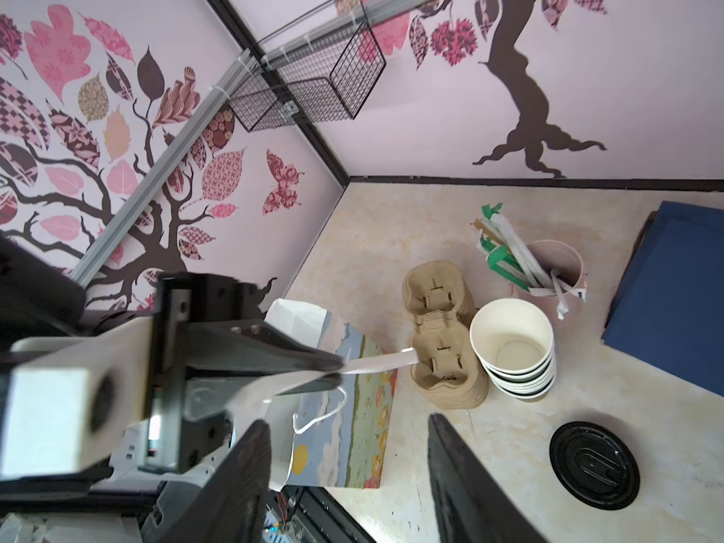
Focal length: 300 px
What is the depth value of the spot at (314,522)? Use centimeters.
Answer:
Around 57.1 cm.
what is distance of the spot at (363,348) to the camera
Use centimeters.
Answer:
Around 52.5 cm.
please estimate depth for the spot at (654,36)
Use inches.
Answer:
Around 17.3 in.
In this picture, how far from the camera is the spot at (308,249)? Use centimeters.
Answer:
Around 103.2 cm.
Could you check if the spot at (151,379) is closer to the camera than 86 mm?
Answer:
No.
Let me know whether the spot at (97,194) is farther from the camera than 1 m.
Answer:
No.
